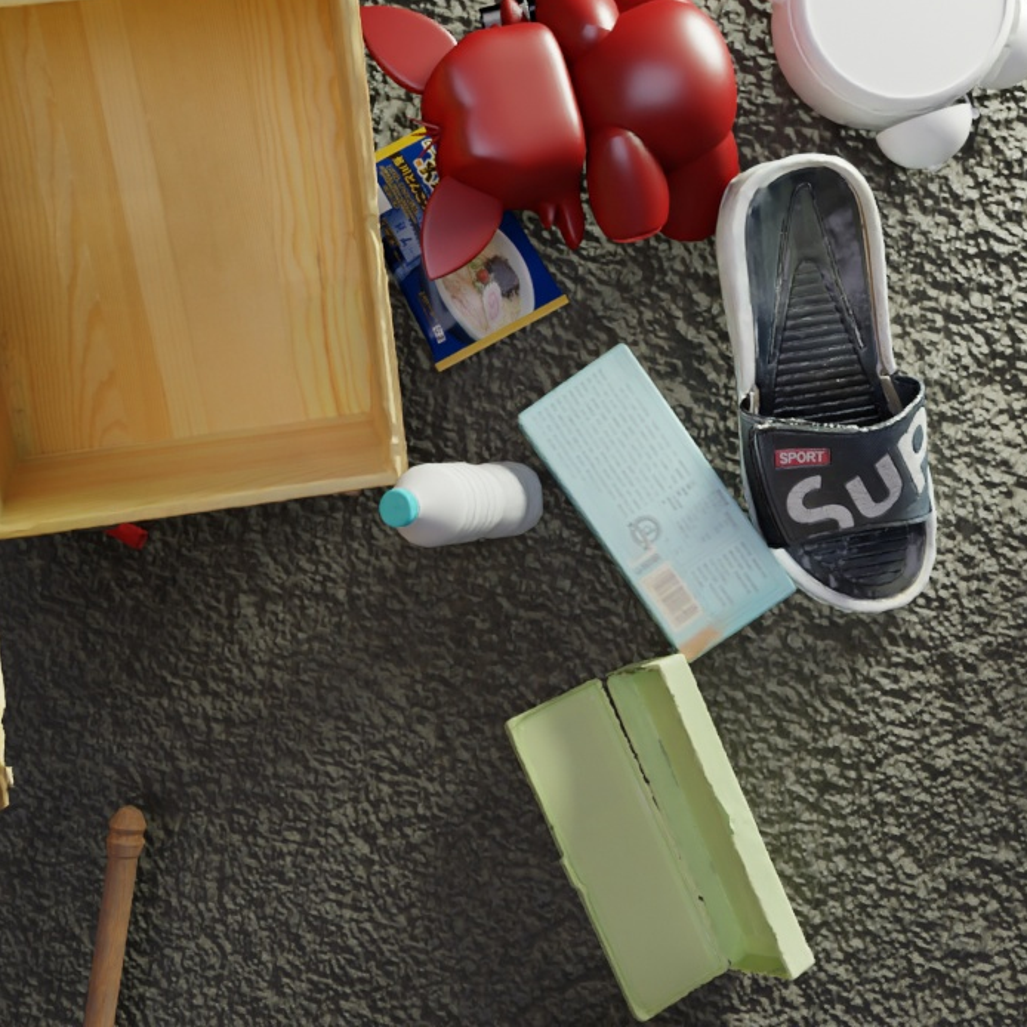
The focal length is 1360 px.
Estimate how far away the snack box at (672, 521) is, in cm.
77.8
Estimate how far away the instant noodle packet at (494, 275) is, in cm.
80.4
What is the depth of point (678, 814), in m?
0.715
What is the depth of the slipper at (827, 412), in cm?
74.8
